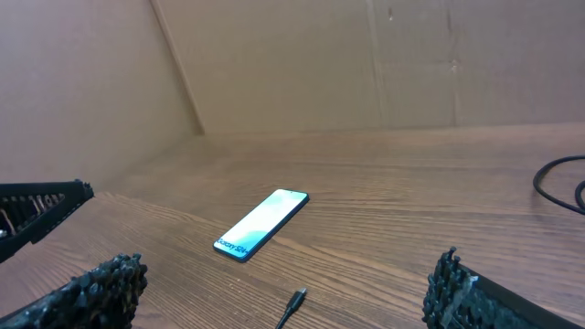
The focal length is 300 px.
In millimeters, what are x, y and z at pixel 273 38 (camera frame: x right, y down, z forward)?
(-40, -310, 736)

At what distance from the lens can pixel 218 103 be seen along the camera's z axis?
976mm

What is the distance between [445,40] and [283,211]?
0.41 m

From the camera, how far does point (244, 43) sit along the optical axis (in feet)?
2.62

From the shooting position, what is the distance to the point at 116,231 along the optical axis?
0.60m

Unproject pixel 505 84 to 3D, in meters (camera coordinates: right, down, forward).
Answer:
(0.363, -0.133, 0.495)

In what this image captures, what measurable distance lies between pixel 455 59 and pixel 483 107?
0.10m

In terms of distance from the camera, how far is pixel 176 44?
38.74 inches

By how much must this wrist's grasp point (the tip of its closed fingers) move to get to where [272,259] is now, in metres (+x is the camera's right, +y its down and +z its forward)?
(-0.022, 0.091, 0.294)

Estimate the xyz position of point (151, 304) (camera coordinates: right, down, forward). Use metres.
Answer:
(-0.179, 0.183, 0.380)

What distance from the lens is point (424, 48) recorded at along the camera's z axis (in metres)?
0.55

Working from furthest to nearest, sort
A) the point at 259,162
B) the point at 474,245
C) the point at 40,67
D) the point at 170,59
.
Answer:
1. the point at 170,59
2. the point at 40,67
3. the point at 259,162
4. the point at 474,245

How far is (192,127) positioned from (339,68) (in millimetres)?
688

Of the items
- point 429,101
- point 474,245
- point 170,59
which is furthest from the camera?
point 170,59

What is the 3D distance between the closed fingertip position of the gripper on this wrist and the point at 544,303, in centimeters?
27.0

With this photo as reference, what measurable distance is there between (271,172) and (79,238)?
0.43m

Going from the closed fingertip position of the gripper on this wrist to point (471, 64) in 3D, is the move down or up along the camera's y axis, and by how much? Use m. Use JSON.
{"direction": "up", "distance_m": 0.207}

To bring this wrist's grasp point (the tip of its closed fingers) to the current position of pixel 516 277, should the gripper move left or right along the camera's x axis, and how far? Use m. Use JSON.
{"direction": "right", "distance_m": 0.209}

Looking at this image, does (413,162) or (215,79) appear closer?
(413,162)

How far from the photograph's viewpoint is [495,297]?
0.222ft

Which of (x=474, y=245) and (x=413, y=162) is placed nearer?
(x=474, y=245)

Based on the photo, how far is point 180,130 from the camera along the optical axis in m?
1.10

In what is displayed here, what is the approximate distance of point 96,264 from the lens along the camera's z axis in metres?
0.51

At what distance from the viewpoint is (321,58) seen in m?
0.68

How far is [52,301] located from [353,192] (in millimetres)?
438

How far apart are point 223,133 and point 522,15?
2.750 ft
